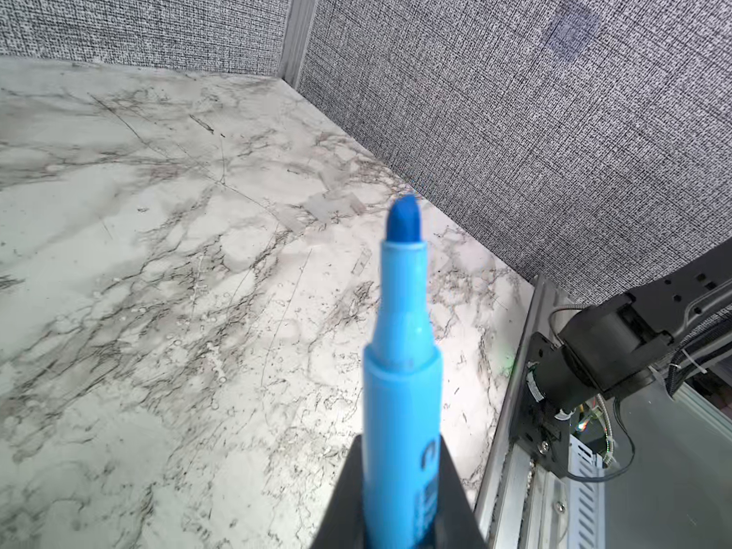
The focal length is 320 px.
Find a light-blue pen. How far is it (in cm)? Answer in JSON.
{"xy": [402, 353], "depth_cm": 5.6}
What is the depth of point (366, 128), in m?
0.746
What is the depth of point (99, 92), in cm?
41.4
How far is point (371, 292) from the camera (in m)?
0.403
